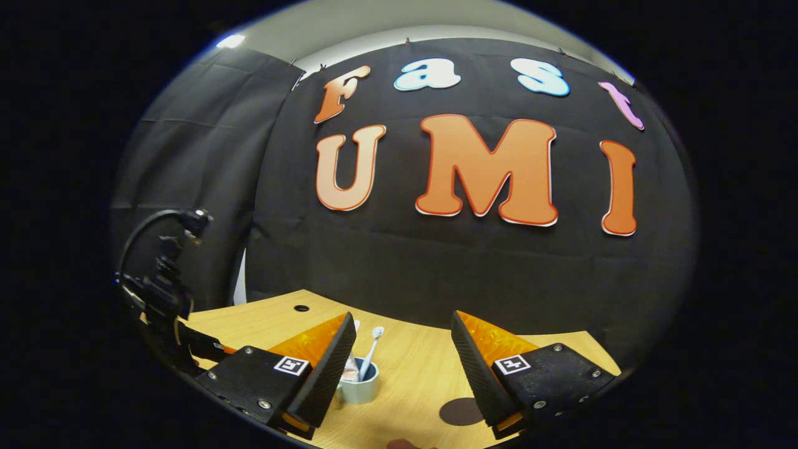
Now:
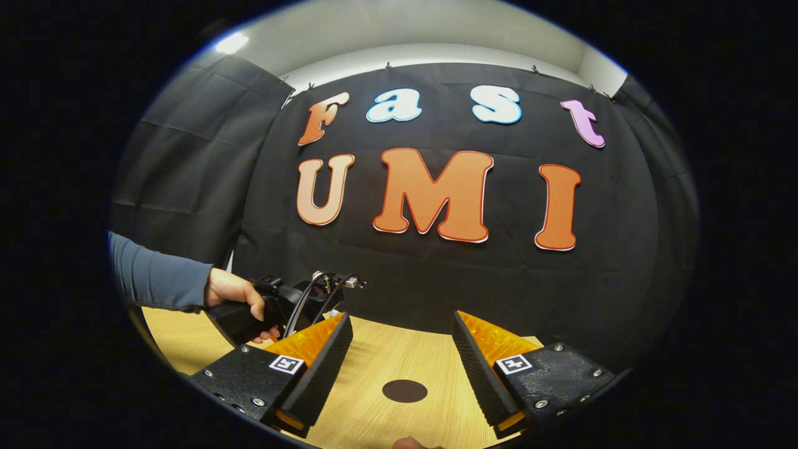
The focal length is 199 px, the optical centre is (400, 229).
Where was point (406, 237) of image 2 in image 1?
[457, 221]
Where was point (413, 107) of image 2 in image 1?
[449, 74]
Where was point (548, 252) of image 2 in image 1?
[613, 237]
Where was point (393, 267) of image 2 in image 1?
[442, 260]
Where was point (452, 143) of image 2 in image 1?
[504, 110]
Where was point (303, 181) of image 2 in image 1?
[323, 161]
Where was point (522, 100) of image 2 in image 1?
[564, 75]
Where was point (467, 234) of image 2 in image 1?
[533, 216]
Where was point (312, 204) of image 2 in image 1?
[335, 187]
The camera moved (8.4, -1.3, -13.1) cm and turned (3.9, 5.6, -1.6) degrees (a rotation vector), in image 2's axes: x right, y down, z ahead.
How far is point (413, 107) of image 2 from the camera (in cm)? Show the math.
Same point in image 1: (449, 74)
Lens distortion: too large to triangulate
Estimated depth ≈ 66.2 cm
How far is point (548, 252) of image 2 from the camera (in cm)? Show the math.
Same point in image 1: (613, 237)
Lens distortion: too large to triangulate
Estimated depth ≈ 46.2 cm
